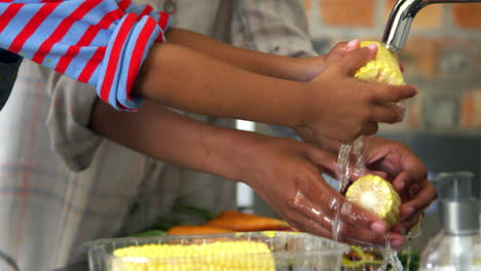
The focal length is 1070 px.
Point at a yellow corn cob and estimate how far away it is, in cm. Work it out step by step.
Location: (375, 197)
Endpoints: (354, 182), (398, 214)
Size in pixels = sqrt((398 - 354)^2 + (214 - 182)^2) = 54 px
Real size: about 5.5 cm
Depth = focal length * real size / size in pixels = 1070 * 5.5 / 54 = 109.0 cm
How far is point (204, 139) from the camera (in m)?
1.167
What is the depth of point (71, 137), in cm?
130.4
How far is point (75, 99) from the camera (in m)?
1.258
